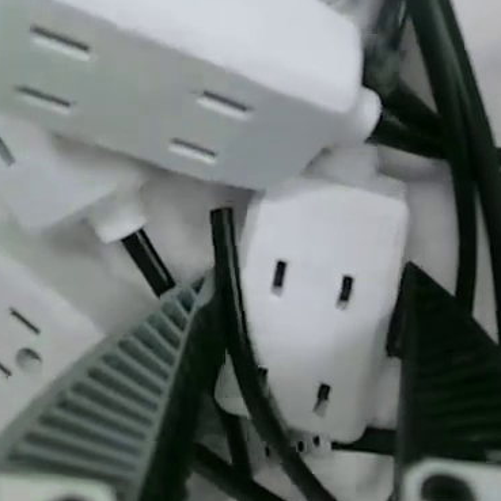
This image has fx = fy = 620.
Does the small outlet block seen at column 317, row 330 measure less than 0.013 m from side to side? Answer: Nope
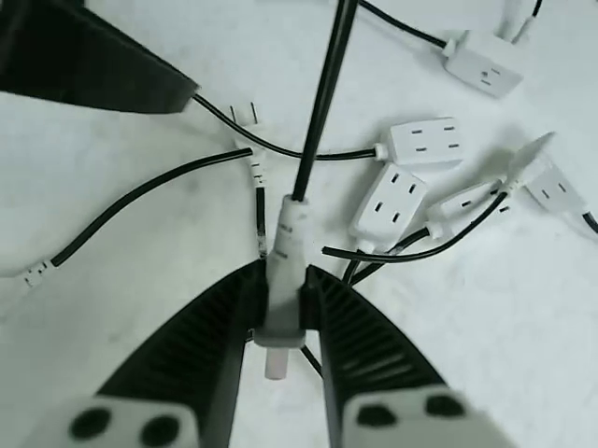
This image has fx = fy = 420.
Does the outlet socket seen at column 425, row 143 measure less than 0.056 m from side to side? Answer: Yep
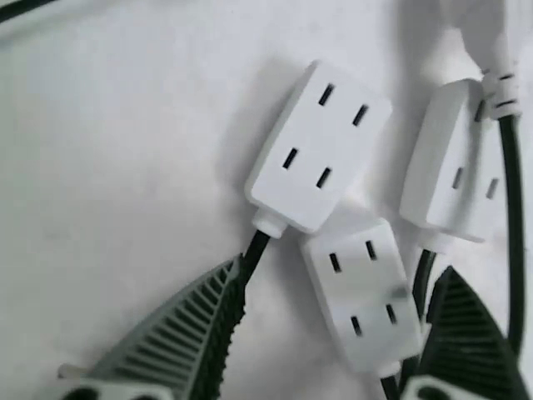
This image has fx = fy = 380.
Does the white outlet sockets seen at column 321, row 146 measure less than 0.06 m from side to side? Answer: Yep
